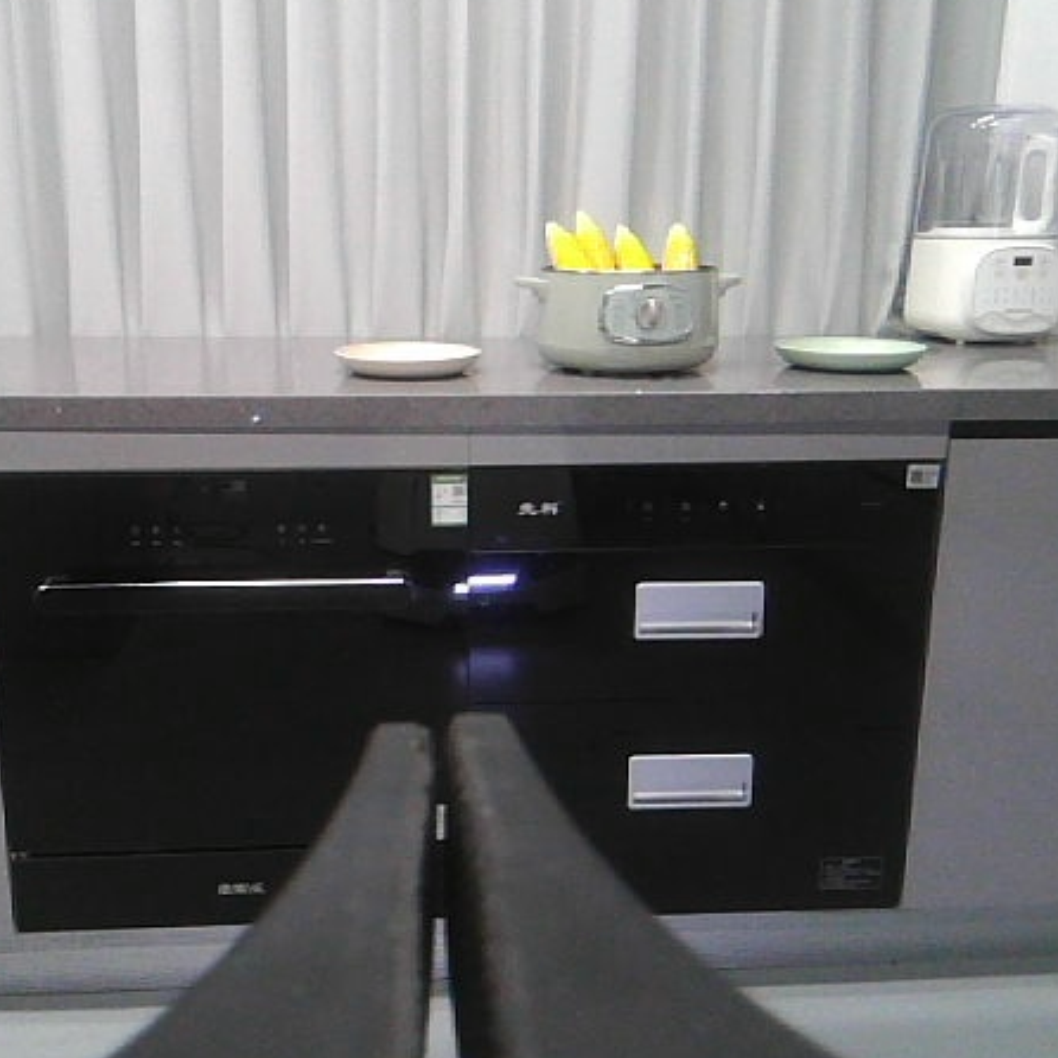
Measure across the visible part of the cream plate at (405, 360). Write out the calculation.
True size: about 17.8 cm
Edge pixels: (340, 360), (477, 360)
Apparent size = 477 - 340 = 137 px
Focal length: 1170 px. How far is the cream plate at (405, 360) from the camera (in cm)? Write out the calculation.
Distance from the camera = focal length * true size / apparent size = 1170 * 17.8 / 137 = 152.0 cm
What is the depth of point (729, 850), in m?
1.585
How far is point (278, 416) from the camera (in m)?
1.395
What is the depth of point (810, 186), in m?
2.001
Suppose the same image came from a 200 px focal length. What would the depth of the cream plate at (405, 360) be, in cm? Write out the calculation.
Distance from the camera = focal length * true size / apparent size = 200 * 17.8 / 137 = 26.0 cm
